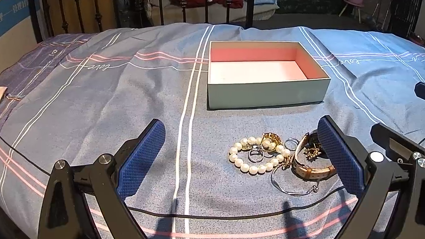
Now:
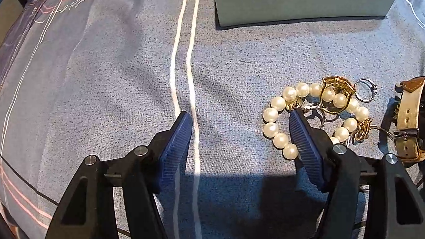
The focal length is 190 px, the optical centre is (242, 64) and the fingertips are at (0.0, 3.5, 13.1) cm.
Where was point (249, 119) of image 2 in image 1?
[221, 152]
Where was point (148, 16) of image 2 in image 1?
[166, 96]
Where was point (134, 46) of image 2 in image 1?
[157, 111]
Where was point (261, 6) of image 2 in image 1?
[235, 99]
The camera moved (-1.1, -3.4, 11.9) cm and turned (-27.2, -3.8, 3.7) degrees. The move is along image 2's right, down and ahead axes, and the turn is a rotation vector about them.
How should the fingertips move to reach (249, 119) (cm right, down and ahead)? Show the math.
Match in image 1: (221, 152)
Lens distortion: too large to triangulate
Depth ≈ 11.5 cm
Right of the camera = (x - centre x) × depth / focal length = (249 - 242) × 11.5 / 190 = 0.4 cm
Down from the camera = (y - centre y) × depth / focal length = (119 - 64) × 11.5 / 190 = 3.3 cm
From the fingertips = (right, down, depth) - fingertips = (0.4, 3.3, 11.5) - (0.0, 3.5, 13.1) = (0.4, -0.2, -1.6) cm
Would the fingertips close on that exact spot? yes
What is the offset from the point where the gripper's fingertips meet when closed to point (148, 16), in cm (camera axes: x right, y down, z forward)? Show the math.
Match in image 1: (166, 96)
Lens distortion: too large to triangulate
Depth ≈ 17.3 cm
Right of the camera ≈ -9.6 cm
Down from the camera ≈ -4.9 cm
From the fingertips = (right, down, depth) - fingertips = (-9.6, -4.9, 17.3) - (0.0, 3.5, 13.1) = (-9.6, -8.4, 4.2) cm
Would the fingertips close on that exact spot? no
